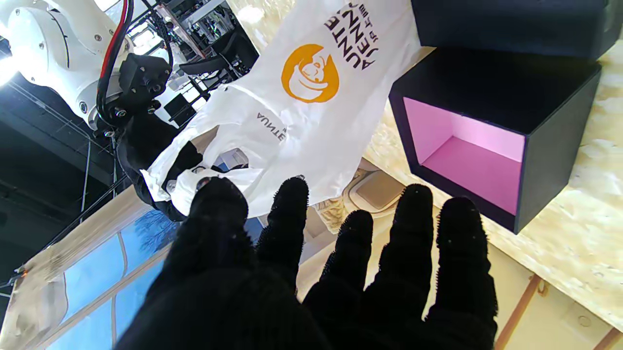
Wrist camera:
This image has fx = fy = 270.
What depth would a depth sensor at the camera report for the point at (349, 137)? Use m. 0.255m
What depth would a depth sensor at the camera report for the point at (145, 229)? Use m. 0.892m
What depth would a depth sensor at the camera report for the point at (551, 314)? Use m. 0.401m
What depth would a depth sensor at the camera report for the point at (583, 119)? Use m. 0.189m
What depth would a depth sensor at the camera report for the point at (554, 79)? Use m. 0.172m
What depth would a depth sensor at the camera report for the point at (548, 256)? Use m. 0.350m
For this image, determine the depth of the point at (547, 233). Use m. 0.321m
